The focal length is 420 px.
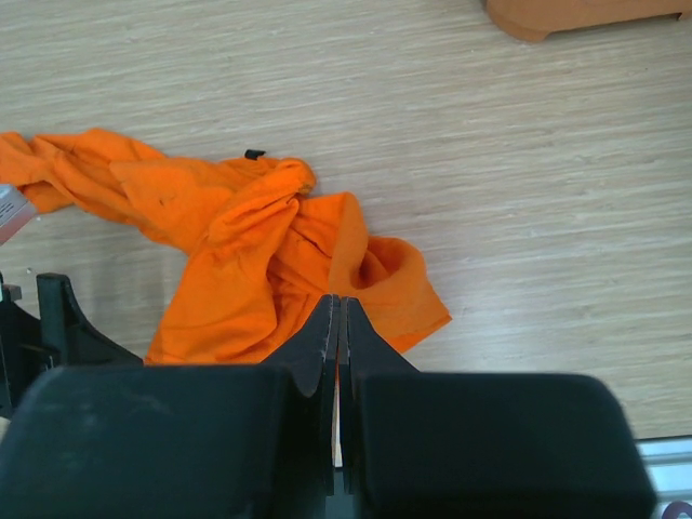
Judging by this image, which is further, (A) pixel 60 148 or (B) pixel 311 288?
(A) pixel 60 148

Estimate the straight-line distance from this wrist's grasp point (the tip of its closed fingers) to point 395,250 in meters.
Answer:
0.217

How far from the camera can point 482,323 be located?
38.6cm

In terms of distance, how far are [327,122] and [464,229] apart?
6.79 inches

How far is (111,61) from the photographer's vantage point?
45.5cm

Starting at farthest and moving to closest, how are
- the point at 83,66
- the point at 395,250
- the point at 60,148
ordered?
the point at 83,66, the point at 60,148, the point at 395,250

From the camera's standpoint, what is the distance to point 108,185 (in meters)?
0.420

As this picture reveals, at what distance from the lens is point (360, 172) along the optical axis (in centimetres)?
41.5

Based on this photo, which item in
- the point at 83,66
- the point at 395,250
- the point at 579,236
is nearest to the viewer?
the point at 395,250

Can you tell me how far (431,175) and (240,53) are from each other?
0.788 feet

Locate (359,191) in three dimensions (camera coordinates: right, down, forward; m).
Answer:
(0.011, -0.065, 0.412)

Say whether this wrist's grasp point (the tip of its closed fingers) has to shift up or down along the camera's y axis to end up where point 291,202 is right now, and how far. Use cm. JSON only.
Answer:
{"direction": "up", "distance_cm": 6.6}

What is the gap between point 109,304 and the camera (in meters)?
0.416

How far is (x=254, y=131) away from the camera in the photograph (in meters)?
0.430

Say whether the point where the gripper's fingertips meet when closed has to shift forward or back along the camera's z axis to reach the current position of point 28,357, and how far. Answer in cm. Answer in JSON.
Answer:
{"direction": "forward", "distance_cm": 12.9}

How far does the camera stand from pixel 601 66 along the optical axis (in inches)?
16.23

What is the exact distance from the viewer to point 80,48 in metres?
0.460

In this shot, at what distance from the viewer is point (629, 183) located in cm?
39.4

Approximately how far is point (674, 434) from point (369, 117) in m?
0.396

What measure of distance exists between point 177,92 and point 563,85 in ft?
1.288

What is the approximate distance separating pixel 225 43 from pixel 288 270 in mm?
261

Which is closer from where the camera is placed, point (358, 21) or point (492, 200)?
point (492, 200)

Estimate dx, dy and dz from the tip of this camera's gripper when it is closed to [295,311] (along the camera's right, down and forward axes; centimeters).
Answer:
(-4.5, 3.0, 23.8)

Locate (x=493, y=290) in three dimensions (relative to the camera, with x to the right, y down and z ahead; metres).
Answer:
(0.134, 0.029, 0.389)

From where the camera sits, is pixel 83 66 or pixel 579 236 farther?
pixel 83 66

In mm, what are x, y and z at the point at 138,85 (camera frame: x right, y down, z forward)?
(-223, -185, 448)

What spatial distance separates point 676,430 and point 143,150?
22.02 inches
